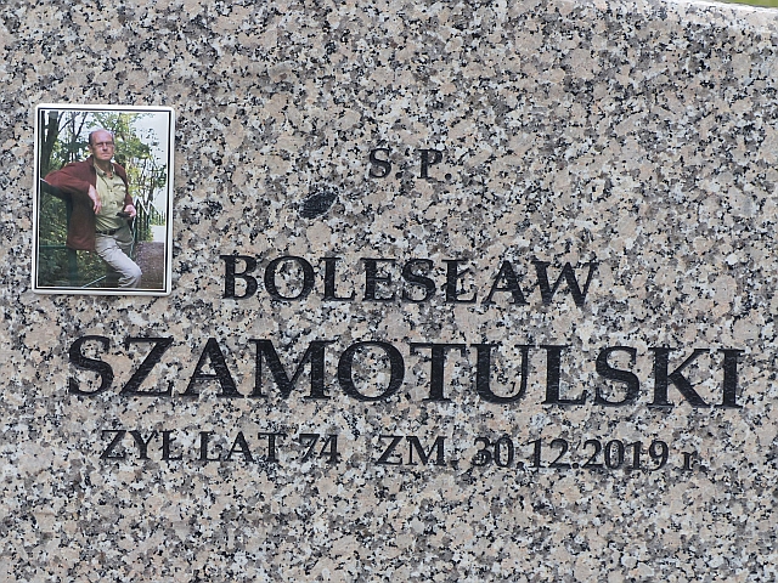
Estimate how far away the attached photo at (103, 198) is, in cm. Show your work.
Endpoints: (102, 105), (102, 293)
Real size ≈ 14.6 cm
Size in pixels = 293 − 105 = 188 px
Focal length ≈ 4830 px
Distance = focal length × real size / size in pixels = 4830 × 14.6 / 188 = 375.1 cm
